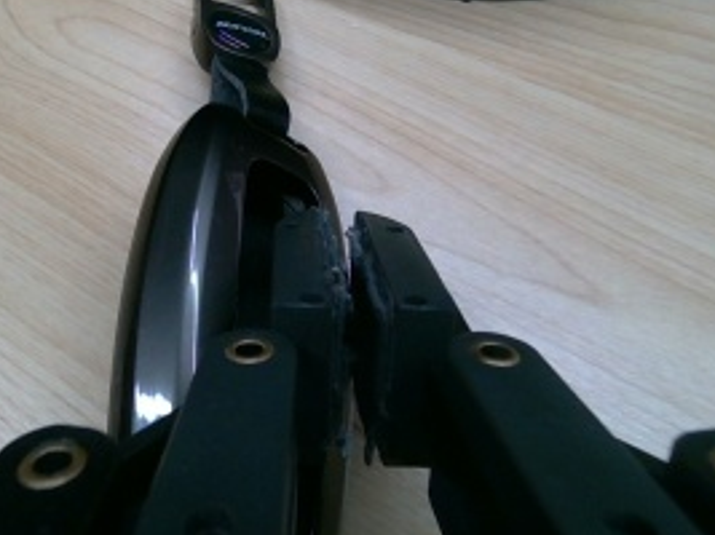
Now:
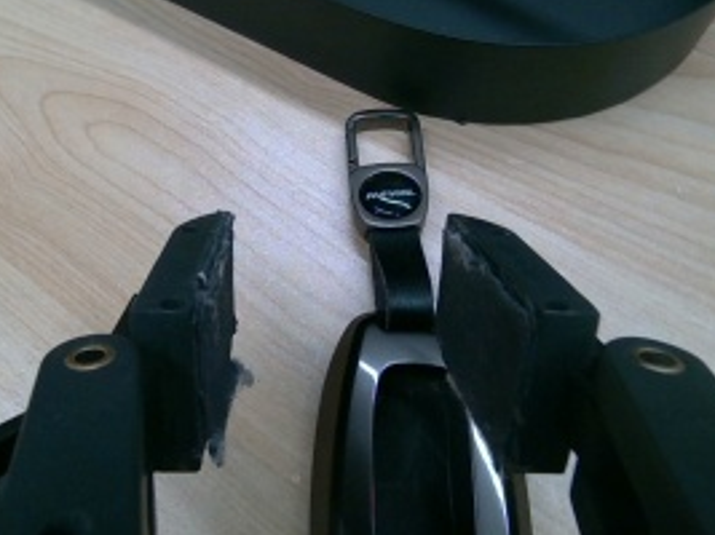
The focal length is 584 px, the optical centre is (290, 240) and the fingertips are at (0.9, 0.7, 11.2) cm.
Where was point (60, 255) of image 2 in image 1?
[35, 149]
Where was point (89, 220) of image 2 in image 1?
[68, 112]
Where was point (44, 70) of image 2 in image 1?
out of view
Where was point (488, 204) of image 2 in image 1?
[504, 76]
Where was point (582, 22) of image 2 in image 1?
out of view
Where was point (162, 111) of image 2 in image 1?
[140, 3]
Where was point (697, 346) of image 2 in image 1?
out of view
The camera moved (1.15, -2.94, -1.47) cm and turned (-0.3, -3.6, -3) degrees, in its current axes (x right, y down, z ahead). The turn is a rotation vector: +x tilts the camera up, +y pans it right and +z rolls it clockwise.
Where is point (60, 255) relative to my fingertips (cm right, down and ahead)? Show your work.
Match in image 1: (35, 149)
Lens distortion: small
Corrected for the turn = (35, 149) rotated by (0.3, 3.6, 3) degrees = (82, 136)
Disparity in y = 136 - 255 = -119 px
Pixels from centre = 136 - 240 = -104 px
Depth = (focal length * move down - pixels from centre * move ahead) / disparity = (584 * (-2.94) - (-104) * (-1.47)) / (-119) = (-1716.96 - 152.88) / (-119) = -1869.84 / (-119) = 15.7 cm
Right of the camera = (x - centre x) * depth / focal length = (60 - 290) * 15.7 / 584 = -6.2 cm
Down from the camera = (y - centre y) * depth / focal length = (255 - 240) * 15.7 / 584 = 0.4 cm
Offset = (right, down, depth) - fingertips = (-6.2, 0.4, 15.7) - (0.9, 0.7, 11.2) = (-7.1, -0.3, 4.5) cm
Between the fingers? no
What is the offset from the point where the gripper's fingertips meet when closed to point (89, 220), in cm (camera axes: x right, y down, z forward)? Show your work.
Match in image 1: (68, 112)
Lens distortion: small
Corrected for the turn = (68, 112) rotated by (0.3, 3.6, 3) degrees = (116, 101)
Disparity in y = 101 - 220 = -119 px
Pixels from centre = 101 - 240 = -139 px
Depth = (focal length * move down - pixels from centre * move ahead) / disparity = (584 * (-2.94) - (-139) * (-1.47)) / (-119) = (-1716.96 - 204.33) / (-119) = -1921.29 / (-119) = 16.1 cm
Right of the camera = (x - centre x) * depth / focal length = (89 - 290) * 16.1 / 584 = -5.5 cm
Down from the camera = (y - centre y) * depth / focal length = (220 - 240) * 16.1 / 584 = -0.6 cm
Offset = (right, down, depth) - fingertips = (-5.5, -0.6, 16.1) - (0.9, 0.7, 11.2) = (-6.4, -1.3, 4.9) cm
Between the fingers? no
